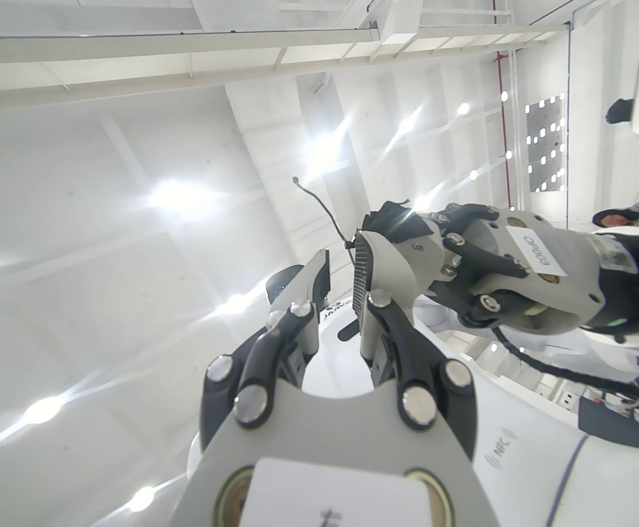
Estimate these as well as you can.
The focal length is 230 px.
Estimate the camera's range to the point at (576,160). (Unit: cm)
467
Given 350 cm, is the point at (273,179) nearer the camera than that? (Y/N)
Y.
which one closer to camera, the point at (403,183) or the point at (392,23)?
point at (392,23)
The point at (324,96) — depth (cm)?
279
